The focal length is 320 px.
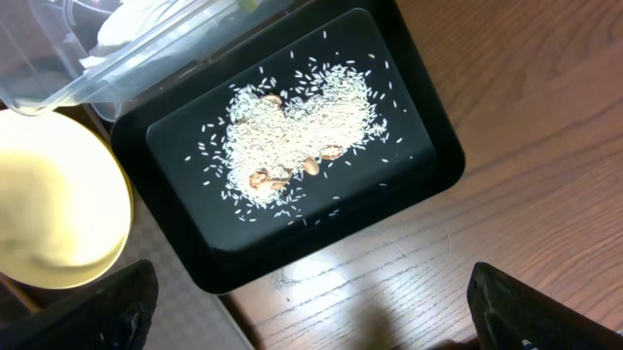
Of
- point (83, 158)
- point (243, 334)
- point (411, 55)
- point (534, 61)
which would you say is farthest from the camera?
point (243, 334)

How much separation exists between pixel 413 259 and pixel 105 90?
343mm

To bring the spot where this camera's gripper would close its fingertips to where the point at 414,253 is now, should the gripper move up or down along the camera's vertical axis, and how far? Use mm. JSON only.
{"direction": "down", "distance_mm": 47}

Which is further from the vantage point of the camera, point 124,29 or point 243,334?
point 243,334

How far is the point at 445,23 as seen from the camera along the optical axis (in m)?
0.282

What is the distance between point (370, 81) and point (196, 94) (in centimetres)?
16.5

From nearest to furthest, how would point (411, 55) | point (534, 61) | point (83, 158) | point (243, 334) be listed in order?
point (411, 55) → point (534, 61) → point (83, 158) → point (243, 334)

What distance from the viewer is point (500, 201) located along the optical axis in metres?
0.309

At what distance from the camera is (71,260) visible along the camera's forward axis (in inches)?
13.47

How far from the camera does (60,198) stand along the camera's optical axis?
1.077ft

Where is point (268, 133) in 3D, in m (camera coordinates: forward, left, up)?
(0.305, 0.039, 0.038)

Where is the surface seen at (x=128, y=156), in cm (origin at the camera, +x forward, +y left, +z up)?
(29.3, 16.9, 1.6)

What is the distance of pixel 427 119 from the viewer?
289mm

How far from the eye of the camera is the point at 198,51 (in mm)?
285

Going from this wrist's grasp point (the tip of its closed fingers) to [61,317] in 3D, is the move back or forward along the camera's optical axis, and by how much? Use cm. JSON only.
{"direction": "back", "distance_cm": 3.3}

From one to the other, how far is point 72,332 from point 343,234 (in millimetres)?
250

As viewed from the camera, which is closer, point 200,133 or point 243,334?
point 200,133

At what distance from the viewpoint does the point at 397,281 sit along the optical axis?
331 mm

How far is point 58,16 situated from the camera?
0.294m

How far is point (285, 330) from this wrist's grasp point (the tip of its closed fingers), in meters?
0.291

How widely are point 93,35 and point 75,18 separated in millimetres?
22

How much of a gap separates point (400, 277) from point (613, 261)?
8.34 inches

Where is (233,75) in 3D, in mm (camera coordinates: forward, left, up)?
(297, 71, 93)

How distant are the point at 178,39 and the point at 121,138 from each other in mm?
104

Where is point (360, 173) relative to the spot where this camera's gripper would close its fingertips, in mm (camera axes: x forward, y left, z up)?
(214, -51, 35)

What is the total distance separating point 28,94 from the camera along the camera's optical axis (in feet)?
0.721

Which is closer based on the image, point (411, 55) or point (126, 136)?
point (411, 55)
